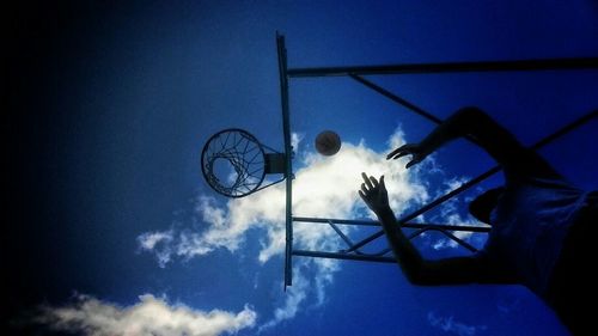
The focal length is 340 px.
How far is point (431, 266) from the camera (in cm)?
73.9
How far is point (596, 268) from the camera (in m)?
0.586
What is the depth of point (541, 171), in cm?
71.8
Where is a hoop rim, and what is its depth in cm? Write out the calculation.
Pixel: (251, 140)
Endpoints: (226, 128), (239, 197)
Apparent span = √((239 - 226)² + (197 - 128)²) = 70 px
Physical span ≈ 49.6 cm
Distance = focal length × physical span / apparent span = 340 × 49.6 / 70 = 240.9 cm
